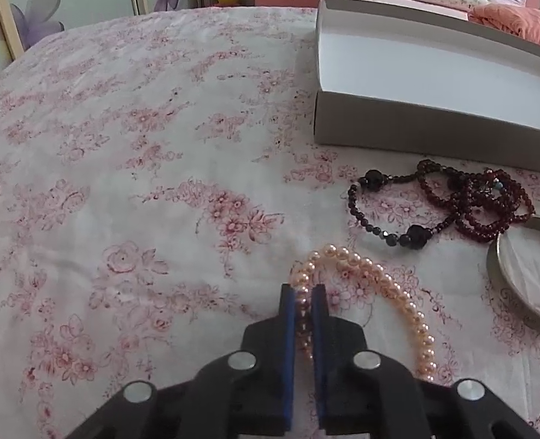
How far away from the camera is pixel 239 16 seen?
33.4 cm

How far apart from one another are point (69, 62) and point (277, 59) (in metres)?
0.24

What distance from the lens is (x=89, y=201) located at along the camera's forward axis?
0.16m

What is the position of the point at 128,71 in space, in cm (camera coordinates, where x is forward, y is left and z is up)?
(25.6, 12.7, 12.8)

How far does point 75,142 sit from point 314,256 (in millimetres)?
175

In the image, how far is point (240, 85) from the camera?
227mm

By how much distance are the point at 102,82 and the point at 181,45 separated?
8.6 centimetres

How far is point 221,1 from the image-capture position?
5.658 ft

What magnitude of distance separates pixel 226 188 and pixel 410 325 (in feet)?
0.34

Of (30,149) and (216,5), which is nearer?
(30,149)

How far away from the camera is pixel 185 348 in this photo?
11.6 cm

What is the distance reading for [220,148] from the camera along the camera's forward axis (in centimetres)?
18.4

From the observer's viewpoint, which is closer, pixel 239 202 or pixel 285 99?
pixel 239 202

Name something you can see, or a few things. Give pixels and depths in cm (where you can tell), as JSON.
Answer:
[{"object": "pink pearl bracelet", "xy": [392, 289]}, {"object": "floral bedsheet", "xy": [86, 186], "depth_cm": 17.0}, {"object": "wide silver bangle", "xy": [539, 279]}, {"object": "grey box", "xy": [467, 120], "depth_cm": 14.9}, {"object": "black bead bracelet", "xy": [387, 207]}]

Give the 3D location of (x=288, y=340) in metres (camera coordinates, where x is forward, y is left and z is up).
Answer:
(0.083, -0.004, -0.031)

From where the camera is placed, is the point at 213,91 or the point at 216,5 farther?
the point at 216,5

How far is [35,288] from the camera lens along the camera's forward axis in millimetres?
130

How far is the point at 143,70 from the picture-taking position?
0.832 feet
